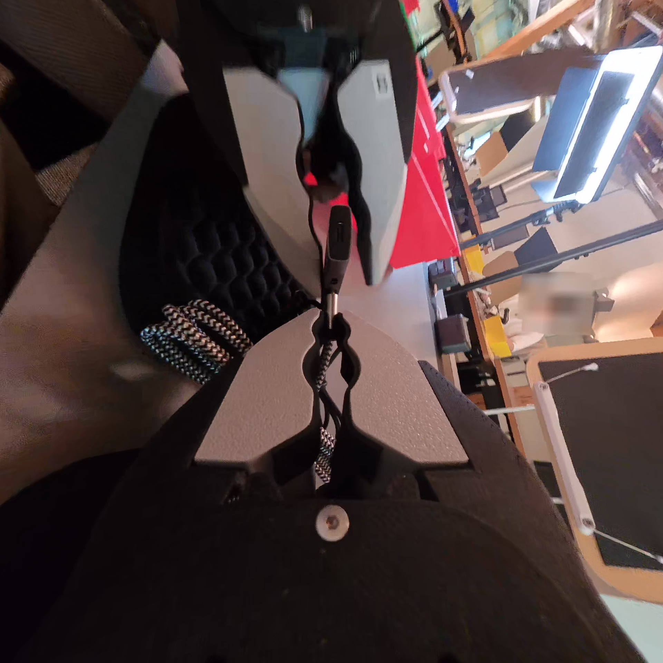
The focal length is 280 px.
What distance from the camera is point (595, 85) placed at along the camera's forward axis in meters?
0.543

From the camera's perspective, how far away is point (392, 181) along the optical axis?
12.5 centimetres

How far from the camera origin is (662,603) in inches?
13.49

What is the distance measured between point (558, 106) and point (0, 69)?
3.570 ft

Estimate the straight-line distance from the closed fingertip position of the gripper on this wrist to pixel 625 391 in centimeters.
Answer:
55.8

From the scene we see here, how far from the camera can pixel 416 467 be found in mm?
64

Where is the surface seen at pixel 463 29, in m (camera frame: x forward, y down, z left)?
(3.178, -3.450, -1.513)

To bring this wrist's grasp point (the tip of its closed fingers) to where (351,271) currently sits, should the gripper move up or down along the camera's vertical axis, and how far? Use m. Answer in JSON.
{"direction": "up", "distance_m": 0.063}

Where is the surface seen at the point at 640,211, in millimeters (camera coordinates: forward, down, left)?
(3984, -1718, -4419)

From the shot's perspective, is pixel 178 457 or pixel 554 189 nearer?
pixel 178 457

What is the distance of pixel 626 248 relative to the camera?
3.938 metres

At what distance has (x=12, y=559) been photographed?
7.6cm

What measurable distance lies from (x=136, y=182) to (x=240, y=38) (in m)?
0.081

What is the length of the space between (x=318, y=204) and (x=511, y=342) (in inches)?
100.02

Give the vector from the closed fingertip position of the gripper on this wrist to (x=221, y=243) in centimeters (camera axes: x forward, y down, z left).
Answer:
(1.0, -4.0, 6.1)

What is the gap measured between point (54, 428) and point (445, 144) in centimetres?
330.7

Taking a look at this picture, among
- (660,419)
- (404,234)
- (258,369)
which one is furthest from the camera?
(660,419)

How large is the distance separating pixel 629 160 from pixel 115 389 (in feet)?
19.743

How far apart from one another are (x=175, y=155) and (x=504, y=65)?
1308mm

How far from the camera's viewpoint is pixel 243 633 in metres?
0.038

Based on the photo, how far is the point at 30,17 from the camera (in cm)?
16.8

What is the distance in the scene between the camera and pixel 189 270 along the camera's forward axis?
0.135 meters

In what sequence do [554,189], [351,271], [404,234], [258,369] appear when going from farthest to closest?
[554,189], [404,234], [351,271], [258,369]

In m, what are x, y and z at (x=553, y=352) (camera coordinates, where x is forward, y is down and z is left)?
(0.503, 0.038, -0.401)

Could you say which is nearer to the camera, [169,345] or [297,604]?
[297,604]

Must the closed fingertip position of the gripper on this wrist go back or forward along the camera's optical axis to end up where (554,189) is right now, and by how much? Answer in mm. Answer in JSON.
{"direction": "forward", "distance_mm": 579}

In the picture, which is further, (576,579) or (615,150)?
(615,150)
